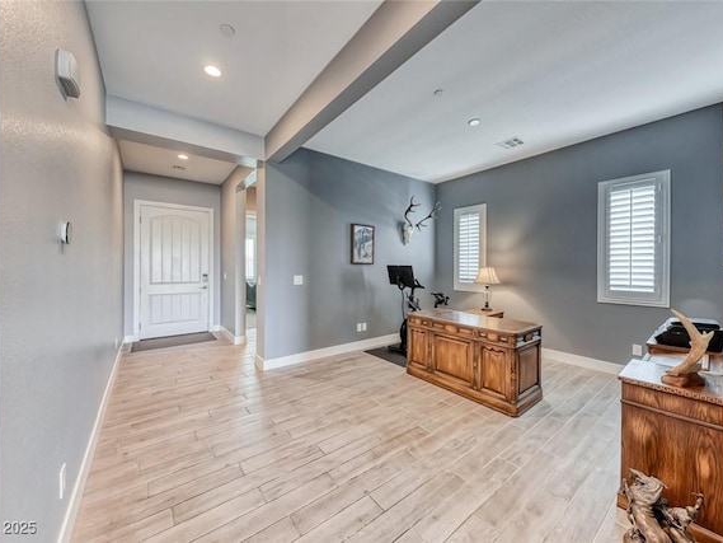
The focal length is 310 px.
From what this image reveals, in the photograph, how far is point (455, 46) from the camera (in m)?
2.15

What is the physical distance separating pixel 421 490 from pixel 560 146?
4.23 m

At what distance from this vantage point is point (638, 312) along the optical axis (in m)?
3.35

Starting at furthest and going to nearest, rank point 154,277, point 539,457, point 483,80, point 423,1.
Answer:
point 154,277, point 483,80, point 539,457, point 423,1

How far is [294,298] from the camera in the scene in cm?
405

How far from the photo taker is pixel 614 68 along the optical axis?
7.66 feet

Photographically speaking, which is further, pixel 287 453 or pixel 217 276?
pixel 217 276

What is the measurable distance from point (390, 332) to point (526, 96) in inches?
143

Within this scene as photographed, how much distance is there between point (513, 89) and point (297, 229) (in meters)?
2.78

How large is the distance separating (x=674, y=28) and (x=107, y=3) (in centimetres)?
355

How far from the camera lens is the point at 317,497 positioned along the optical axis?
172 cm

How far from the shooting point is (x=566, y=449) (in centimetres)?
211

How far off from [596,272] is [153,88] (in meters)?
5.02

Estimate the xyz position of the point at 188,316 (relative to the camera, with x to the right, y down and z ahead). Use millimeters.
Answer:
(-3054, 795, 5591)

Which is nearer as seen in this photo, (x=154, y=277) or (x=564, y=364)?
(x=564, y=364)

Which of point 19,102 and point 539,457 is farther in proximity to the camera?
point 539,457

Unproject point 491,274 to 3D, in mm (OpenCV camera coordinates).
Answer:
(1864, 39, 4341)

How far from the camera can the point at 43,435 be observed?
3.99ft

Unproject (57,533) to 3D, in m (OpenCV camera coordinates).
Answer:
(-1.27, 1.10, 1.34)

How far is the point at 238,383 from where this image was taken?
3.36 meters

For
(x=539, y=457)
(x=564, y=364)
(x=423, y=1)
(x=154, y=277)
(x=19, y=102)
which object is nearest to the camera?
(x=19, y=102)

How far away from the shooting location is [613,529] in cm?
148

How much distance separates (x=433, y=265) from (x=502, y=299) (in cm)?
150
